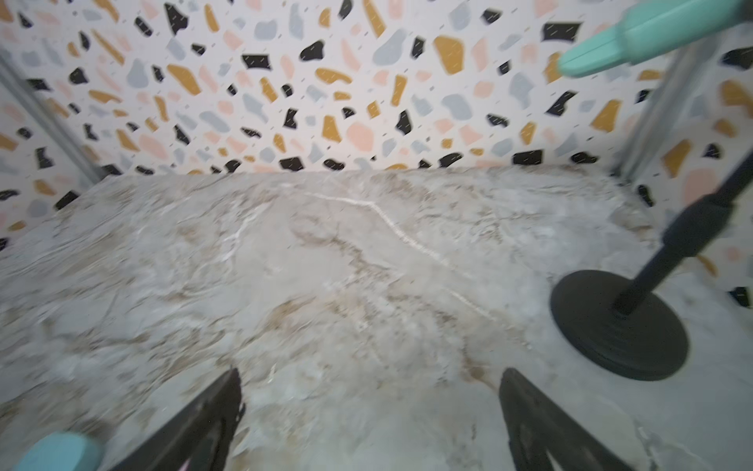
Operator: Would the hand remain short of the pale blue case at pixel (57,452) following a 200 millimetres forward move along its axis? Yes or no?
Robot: no
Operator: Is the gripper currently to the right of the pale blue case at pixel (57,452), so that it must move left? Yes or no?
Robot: yes
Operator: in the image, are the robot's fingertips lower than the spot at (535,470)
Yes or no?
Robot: no
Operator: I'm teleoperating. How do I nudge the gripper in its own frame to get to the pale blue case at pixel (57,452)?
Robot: left: 273 millimetres, down: 178 millimetres, forward: 67 millimetres
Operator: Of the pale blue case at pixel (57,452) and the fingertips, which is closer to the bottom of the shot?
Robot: the pale blue case at pixel (57,452)
